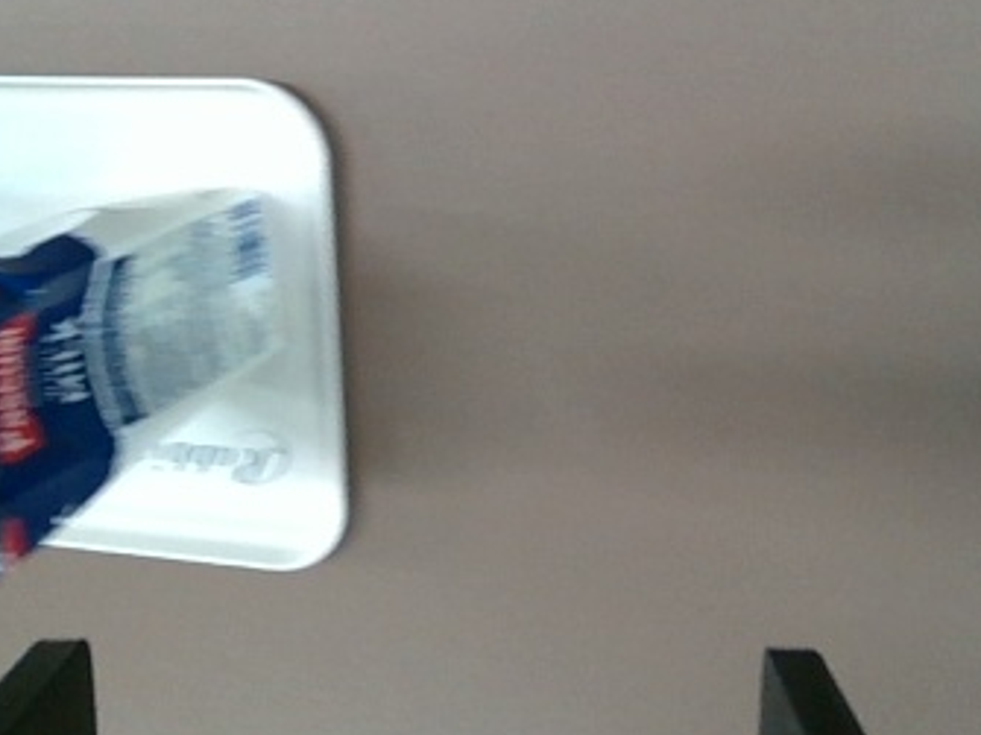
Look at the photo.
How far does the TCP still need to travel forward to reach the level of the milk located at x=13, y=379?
Looks like 0.172m.
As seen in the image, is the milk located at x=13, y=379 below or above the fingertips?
The milk located at x=13, y=379 appears above the fingertips in the image.
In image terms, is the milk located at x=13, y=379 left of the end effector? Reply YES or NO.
YES
